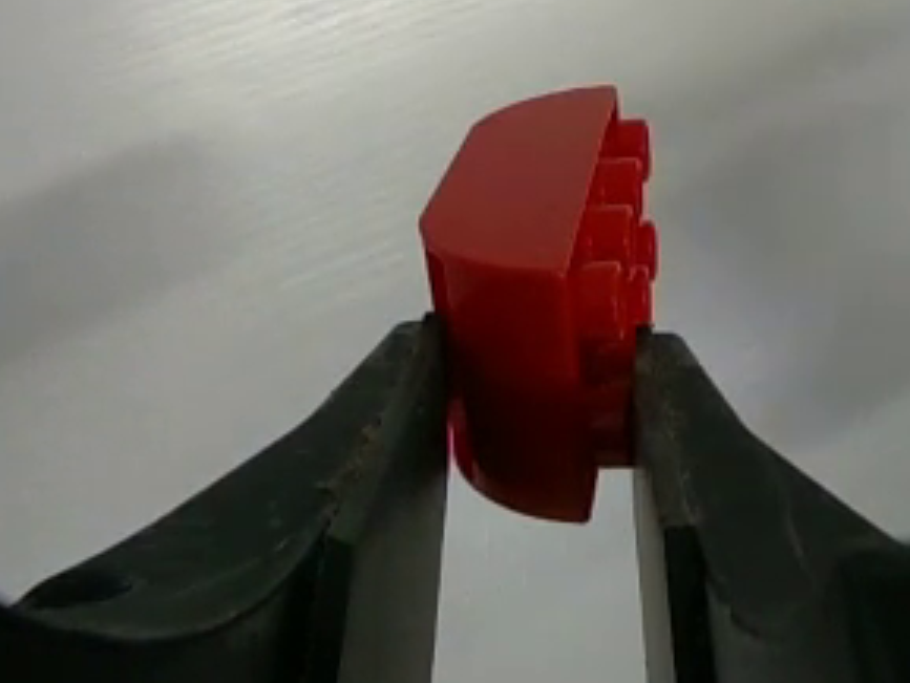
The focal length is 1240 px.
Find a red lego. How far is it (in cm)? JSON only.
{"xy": [540, 240], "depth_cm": 13.3}
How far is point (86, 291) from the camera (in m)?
0.309
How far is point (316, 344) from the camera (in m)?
0.338
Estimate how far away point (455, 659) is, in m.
0.364
